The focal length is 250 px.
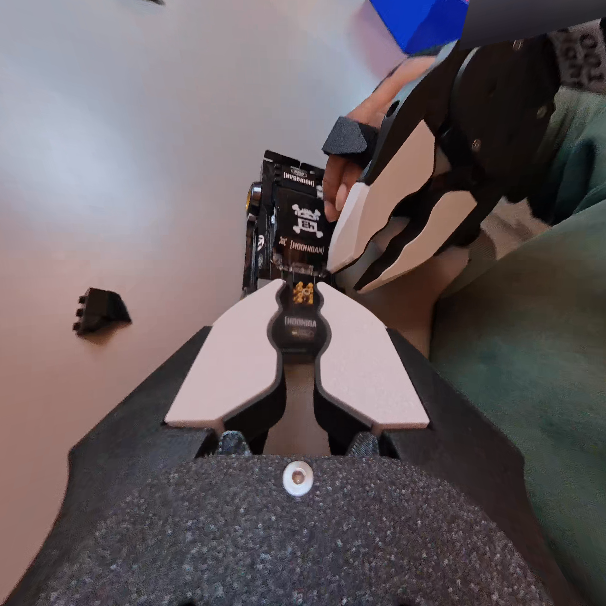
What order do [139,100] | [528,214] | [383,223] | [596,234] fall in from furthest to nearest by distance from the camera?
[528,214] → [139,100] → [596,234] → [383,223]

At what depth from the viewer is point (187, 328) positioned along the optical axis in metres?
0.17

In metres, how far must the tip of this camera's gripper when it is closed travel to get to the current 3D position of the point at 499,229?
0.49

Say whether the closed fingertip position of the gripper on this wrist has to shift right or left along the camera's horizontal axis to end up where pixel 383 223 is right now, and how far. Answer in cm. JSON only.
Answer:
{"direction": "right", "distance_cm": 4.9}

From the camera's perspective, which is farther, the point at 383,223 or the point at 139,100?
the point at 139,100

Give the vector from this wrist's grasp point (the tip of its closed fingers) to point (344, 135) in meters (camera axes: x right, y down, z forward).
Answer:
(0.026, -0.091, 0.009)

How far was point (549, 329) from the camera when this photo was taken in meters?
0.18

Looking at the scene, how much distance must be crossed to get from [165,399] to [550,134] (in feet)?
1.30

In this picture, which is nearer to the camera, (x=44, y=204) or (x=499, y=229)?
(x=44, y=204)

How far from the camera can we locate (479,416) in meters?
0.07

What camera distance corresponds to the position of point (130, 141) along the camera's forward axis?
202 millimetres

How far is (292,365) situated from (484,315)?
0.17 metres

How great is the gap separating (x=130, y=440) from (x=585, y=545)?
0.22m

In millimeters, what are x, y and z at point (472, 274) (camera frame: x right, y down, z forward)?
(209, -35, 313)

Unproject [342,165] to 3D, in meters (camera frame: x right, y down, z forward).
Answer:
(0.026, -0.089, 0.164)

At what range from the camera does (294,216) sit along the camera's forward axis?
18.6 centimetres

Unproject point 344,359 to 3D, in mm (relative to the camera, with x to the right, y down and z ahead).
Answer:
(13, 18, 81)

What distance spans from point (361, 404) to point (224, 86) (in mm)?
338

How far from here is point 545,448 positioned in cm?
15.5

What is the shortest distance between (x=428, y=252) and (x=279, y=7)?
463 millimetres

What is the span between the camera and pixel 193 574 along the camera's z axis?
0.04 m

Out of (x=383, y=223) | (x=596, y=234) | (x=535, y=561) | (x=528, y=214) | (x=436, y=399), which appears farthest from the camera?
(x=528, y=214)

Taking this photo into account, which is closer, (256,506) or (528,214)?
(256,506)

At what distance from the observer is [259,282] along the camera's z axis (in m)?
0.17

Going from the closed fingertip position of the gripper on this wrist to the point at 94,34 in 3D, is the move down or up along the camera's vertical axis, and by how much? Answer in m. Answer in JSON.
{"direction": "up", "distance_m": 0.228}

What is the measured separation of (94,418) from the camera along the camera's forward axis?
136 millimetres

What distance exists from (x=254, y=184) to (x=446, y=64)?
13.6 cm
